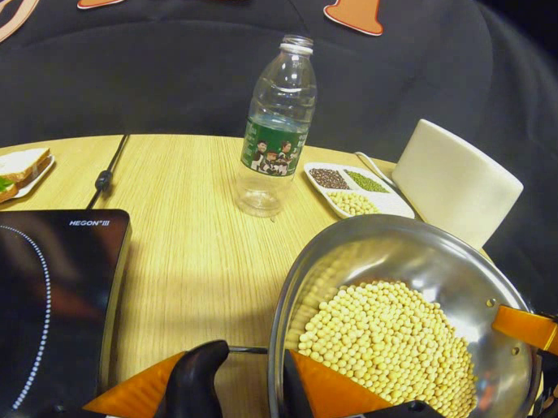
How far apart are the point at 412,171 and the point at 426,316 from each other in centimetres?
31.4

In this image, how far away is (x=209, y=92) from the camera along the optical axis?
462mm

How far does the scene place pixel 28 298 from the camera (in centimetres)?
9.2

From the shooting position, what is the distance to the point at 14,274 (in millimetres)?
99

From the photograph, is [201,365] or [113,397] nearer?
[113,397]

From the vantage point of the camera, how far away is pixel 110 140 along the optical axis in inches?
16.66

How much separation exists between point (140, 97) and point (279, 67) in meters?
0.365

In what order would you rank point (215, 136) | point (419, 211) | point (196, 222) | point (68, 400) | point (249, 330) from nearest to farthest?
point (68, 400) < point (249, 330) < point (196, 222) < point (419, 211) < point (215, 136)

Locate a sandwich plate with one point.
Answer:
(5, 178)

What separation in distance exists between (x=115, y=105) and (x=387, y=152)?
66.1cm

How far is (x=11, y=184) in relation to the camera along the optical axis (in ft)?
0.649

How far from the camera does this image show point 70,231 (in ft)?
0.490

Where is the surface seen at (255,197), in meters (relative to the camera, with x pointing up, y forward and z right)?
(0.015, 0.297, -0.027)

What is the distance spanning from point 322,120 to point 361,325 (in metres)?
0.485

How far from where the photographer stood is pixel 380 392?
132 millimetres

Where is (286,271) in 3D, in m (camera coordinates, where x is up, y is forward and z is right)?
(-0.070, 0.250, 0.008)

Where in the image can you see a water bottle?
(277, 134)

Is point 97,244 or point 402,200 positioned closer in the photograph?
point 97,244

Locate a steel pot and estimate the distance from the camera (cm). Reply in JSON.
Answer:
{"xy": [402, 250], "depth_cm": 23.0}

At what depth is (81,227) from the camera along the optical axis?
156mm
